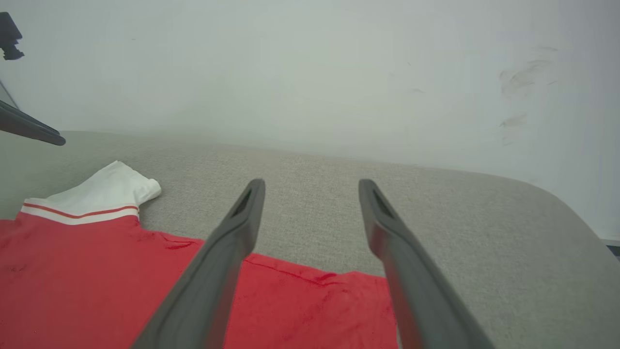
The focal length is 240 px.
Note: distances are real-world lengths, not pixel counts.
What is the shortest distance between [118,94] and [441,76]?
0.82 meters

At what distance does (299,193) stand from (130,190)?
0.23 m

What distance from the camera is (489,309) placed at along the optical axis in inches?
7.77

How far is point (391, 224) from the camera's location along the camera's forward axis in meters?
0.08

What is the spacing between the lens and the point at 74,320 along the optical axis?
18.6cm

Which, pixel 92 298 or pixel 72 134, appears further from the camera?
pixel 72 134

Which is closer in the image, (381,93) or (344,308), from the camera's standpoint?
(344,308)

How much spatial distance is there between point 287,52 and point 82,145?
1.468ft

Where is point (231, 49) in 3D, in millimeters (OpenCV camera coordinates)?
(-168, -265, 516)

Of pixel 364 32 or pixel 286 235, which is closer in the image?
pixel 286 235

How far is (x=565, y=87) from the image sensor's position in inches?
16.65

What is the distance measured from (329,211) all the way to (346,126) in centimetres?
32.0

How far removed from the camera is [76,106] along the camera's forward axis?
2.345 ft

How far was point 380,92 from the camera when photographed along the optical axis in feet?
1.65

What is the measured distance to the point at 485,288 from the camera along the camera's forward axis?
0.21m

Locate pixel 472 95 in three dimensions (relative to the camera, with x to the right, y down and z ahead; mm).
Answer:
(329, -151, 469)

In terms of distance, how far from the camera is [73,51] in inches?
23.81
